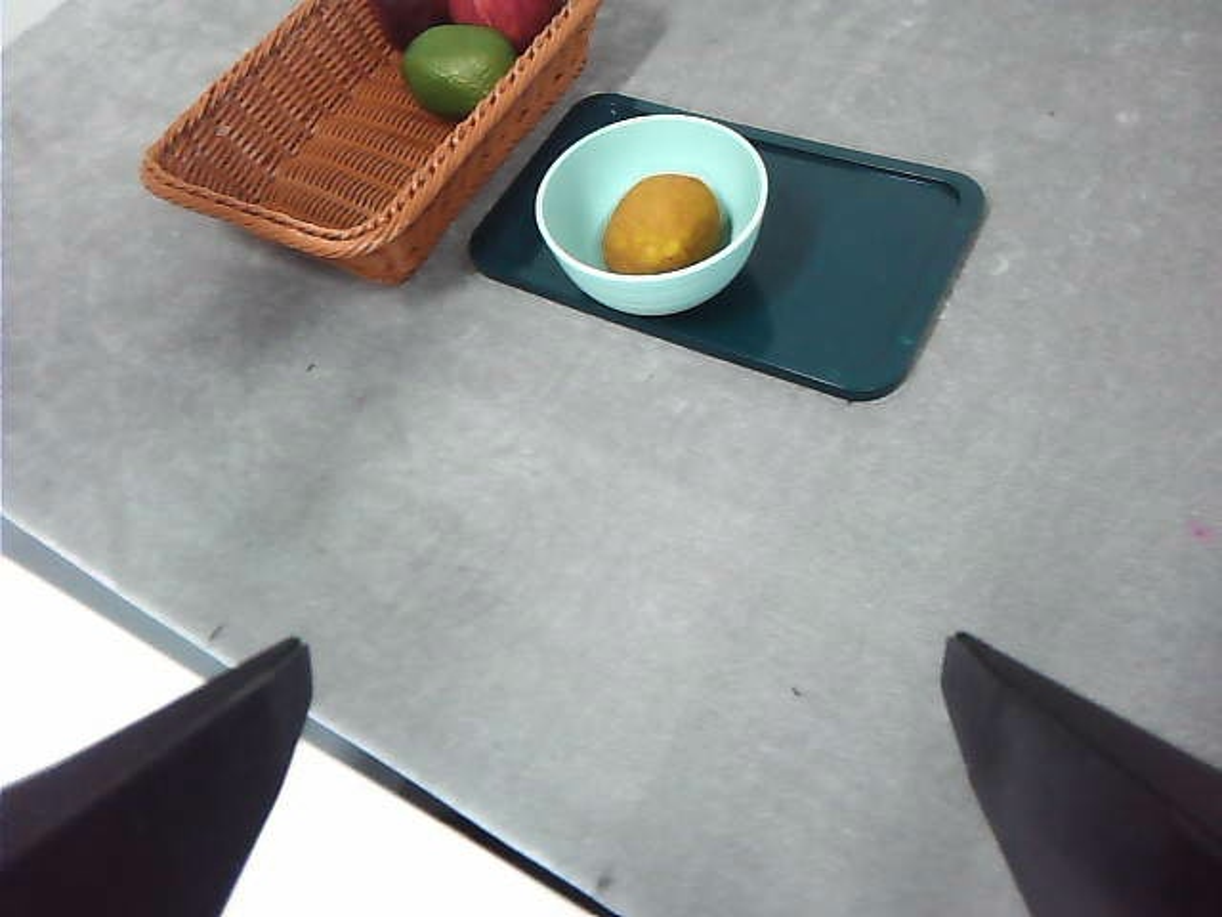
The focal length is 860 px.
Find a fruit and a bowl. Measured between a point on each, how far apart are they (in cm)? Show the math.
Fruit: at (663, 228), depth ≈ 44.2 cm
Bowl: at (587, 180), depth ≈ 47.2 cm
Gap in the image plane ≈ 5.3 cm
Depth gap = 47.2 − 44.2 = 3.0 cm
Distance = √(gap in the image plane² + depth gap²) = √(5.3² + 3.0²) = 6.1 cm
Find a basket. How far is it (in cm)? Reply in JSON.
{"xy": [308, 148], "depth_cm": 58.1}
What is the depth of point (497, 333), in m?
0.487
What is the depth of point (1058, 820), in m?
0.095
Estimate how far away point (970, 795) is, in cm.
33.1
